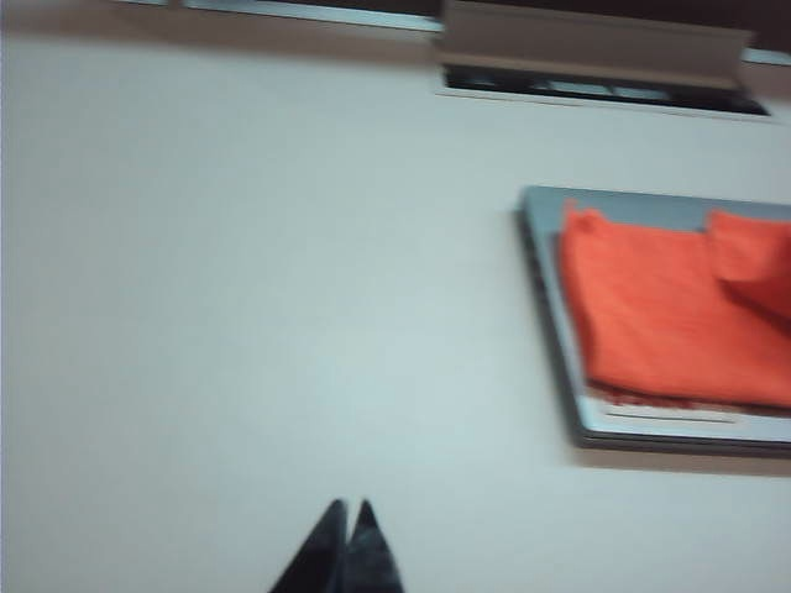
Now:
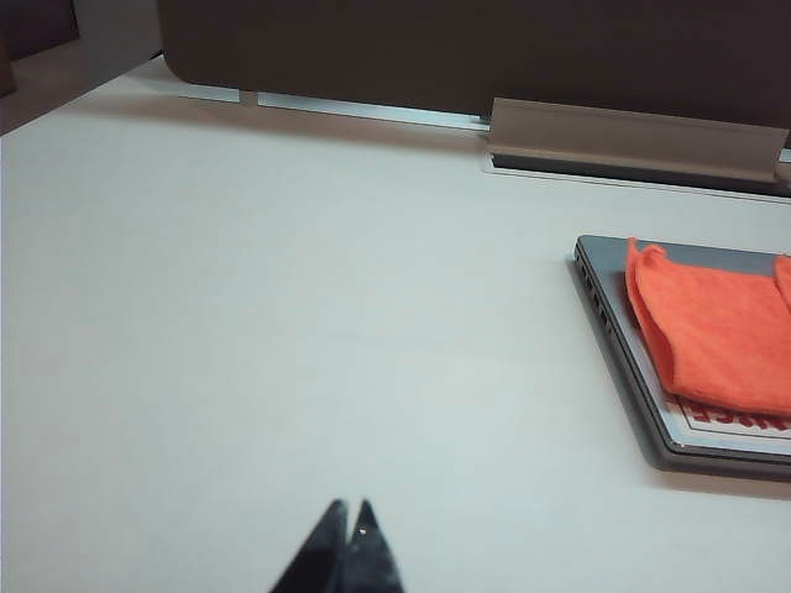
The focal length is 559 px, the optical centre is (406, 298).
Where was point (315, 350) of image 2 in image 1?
[260, 340]
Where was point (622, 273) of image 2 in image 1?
[559, 237]
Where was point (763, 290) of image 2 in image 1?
[693, 251]
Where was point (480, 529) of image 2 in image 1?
[412, 523]
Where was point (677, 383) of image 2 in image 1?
[596, 370]
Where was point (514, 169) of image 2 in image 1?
[466, 89]
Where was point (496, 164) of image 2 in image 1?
[447, 81]
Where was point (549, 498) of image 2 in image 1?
[475, 486]
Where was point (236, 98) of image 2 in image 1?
[163, 1]
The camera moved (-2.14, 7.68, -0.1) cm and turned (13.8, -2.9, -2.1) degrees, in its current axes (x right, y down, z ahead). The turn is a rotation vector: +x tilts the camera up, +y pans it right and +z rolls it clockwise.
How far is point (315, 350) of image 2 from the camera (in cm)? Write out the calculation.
Same point in image 1: (260, 340)
Lens distortion: small
Corrected for the turn = (260, 340) rotated by (-13.8, 2.9, 2.1) degrees = (280, 474)
Parallax in y = 474 - 350 = 124 px
Pixels from centre = 474 - 298 = 176 px
Depth = (focal length * move down - pixels from centre * move ahead) / parallax = (559 * 7.68 - 176 * (-0.1)) / 124 = (4293.12 - (-17.6)) / 124 = 4310.72 / 124 = 34.8 cm
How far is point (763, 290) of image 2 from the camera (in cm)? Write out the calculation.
Same point in image 1: (693, 251)
Lens distortion: small
Corrected for the turn = (693, 251) rotated by (-13.8, 2.9, 2.1) degrees = (732, 399)
Parallax in y = 399 - 290 = 109 px
Pixels from centre = 399 - 298 = 101 px
Depth = (focal length * move down - pixels from centre * move ahead) / parallax = (559 * 7.68 - 101 * (-0.1)) / 109 = (4293.12 - (-10.1)) / 109 = 4303.22 / 109 = 39.5 cm
